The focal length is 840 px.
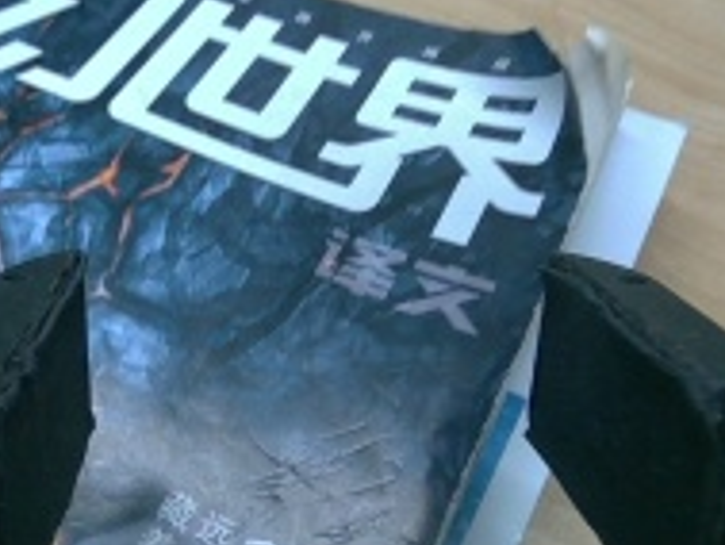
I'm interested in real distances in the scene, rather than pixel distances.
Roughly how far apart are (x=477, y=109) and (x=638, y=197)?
0.113 feet

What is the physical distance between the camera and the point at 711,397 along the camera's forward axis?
7.4 cm

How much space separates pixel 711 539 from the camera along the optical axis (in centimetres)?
7.4

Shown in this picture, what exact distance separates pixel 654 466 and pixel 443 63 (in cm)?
10.5

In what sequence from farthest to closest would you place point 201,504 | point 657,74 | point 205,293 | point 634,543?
point 657,74, point 205,293, point 201,504, point 634,543

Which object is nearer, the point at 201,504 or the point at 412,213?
the point at 201,504

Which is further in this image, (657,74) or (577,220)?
(657,74)

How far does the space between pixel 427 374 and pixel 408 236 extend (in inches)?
1.04

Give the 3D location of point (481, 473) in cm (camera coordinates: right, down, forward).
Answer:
(1.7, 3.0, 12.8)

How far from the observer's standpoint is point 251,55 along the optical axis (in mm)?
168

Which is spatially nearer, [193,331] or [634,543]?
[634,543]

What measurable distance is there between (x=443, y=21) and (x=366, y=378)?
0.124 metres

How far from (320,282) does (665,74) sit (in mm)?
122

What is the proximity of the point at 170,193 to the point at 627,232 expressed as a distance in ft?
0.272

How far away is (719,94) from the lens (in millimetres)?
211

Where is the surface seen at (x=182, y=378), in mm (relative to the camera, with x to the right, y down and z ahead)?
(-28, 16, 126)

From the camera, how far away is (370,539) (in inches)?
4.40

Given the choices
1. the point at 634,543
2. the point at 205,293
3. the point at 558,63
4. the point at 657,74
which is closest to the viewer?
the point at 634,543

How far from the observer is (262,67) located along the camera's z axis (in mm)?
166

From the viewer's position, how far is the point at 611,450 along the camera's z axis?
8.8cm

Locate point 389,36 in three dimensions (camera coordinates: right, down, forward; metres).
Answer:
(0.005, -0.048, 0.172)

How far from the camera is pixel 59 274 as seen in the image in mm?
91

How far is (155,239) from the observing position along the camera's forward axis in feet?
0.460
